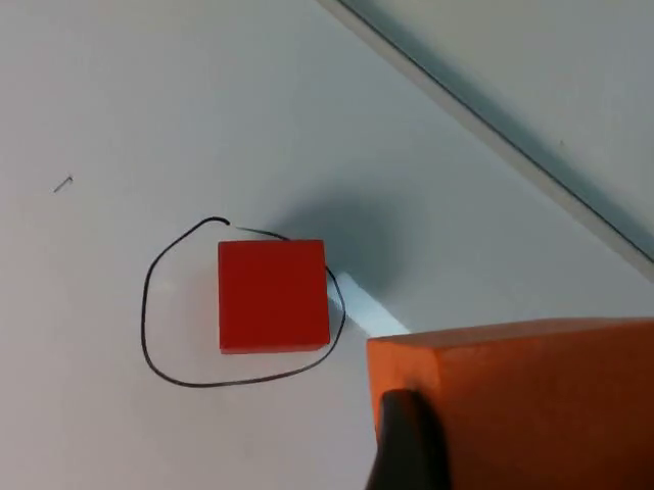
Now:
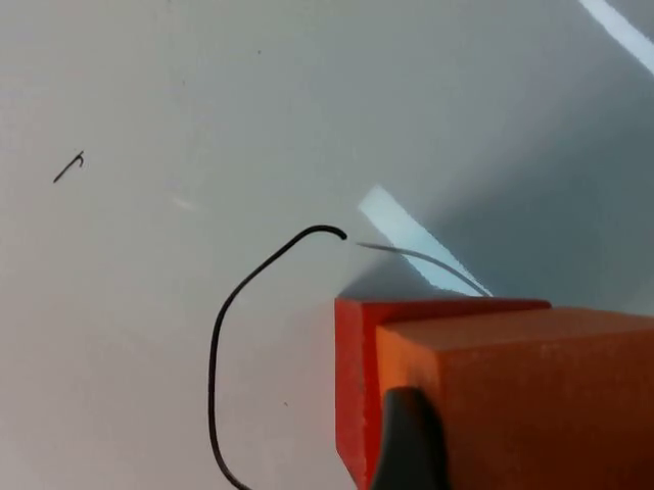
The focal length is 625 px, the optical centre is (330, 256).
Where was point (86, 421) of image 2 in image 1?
[65, 332]
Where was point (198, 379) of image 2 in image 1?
[135, 307]
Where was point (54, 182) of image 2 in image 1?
[54, 192]
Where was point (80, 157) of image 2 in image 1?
[70, 178]
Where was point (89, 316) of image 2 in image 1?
[70, 270]
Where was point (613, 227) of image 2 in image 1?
[395, 220]
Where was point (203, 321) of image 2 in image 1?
[139, 273]
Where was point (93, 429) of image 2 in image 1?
[69, 337]
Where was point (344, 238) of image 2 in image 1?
[228, 224]
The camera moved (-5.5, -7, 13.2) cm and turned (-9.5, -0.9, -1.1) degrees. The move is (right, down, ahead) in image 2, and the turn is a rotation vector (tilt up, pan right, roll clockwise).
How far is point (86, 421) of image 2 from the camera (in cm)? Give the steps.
In image 1: (65, 332)
Lens distortion: small
Without the rotation = (65, 332) rotated by (9.5, 0.9, 1.1) degrees = (78, 223)
Shift in y = 223 - 421 = -198 px
Pixels from centre = 223 - 256 = -33 px
Depth = (focal length * move down - pixels from centre * move ahead) / shift = (625 * (-7) - (-33) * 13.2) / (-198) = (-4375 - (-435.6)) / (-198) = -3939.4 / (-198) = 19.9 cm
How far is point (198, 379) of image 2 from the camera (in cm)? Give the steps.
In image 1: (135, 307)
Lens distortion: small
Without the rotation = (135, 307) rotated by (9.5, 0.9, 1.1) degrees = (146, 199)
Shift in y = 199 - 379 = -180 px
Pixels from centre = 199 - 256 = -57 px
Depth = (focal length * move down - pixels from centre * move ahead) / shift = (625 * (-7) - (-57) * 13.2) / (-180) = (-4375 - (-752.4)) / (-180) = -3622.6 / (-180) = 20.1 cm
